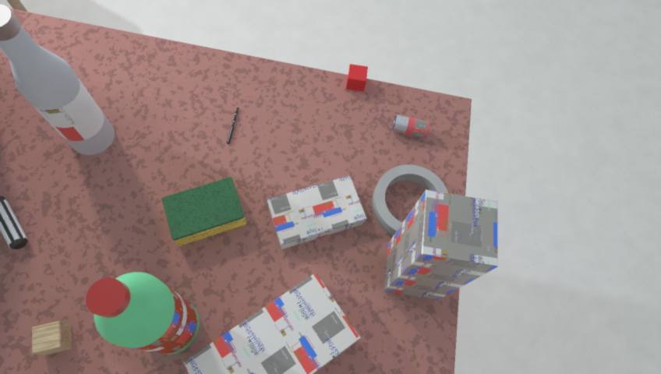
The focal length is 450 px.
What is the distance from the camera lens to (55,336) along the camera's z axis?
510 mm

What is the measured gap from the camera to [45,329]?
1.679 feet

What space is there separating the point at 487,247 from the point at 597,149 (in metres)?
1.339

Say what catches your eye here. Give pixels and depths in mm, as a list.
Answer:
- sponge [203,211]: 577 mm
- box [281,336]: 520 mm
- bottle [54,89]: 504 mm
- battery [411,126]: 661 mm

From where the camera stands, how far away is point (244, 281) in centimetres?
57.9

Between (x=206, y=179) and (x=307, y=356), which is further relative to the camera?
(x=206, y=179)

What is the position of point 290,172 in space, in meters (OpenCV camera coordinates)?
(-0.057, -0.021, 0.644)

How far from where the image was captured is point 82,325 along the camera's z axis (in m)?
0.544

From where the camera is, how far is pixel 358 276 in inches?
23.34

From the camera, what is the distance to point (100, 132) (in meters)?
0.608

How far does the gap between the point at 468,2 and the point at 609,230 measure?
964 millimetres

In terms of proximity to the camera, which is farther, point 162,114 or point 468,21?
point 468,21

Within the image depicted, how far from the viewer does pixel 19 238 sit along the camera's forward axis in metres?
0.560

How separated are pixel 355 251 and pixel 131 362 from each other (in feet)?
0.992

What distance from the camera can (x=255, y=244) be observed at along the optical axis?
599 mm

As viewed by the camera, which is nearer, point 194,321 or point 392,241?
point 194,321

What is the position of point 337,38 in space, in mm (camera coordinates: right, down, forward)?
(26, -531, 1616)

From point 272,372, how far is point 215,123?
0.356 m
